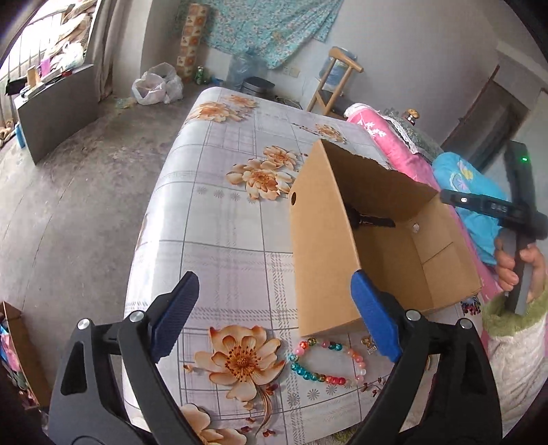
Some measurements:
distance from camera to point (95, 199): 65.1 centimetres.
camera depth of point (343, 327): 16.0 centimetres.
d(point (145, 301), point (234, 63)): 193.7 centimetres.
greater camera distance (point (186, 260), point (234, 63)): Point (234, 63).
